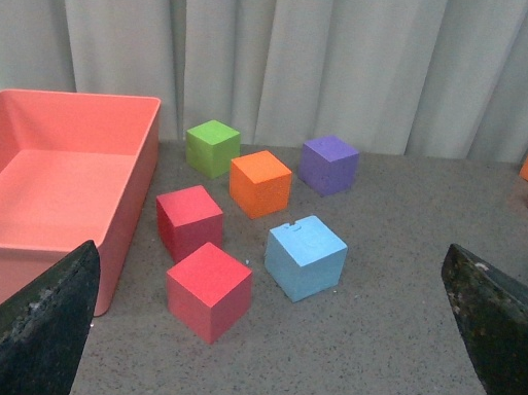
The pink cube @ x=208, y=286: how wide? roughly 8.1 cm
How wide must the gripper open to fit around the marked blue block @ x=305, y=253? roughly 8.9 cm
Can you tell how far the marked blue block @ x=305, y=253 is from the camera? roughly 41.9 cm
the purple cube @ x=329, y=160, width roughly 8.3 cm
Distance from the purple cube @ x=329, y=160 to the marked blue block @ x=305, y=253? roughly 19.6 cm
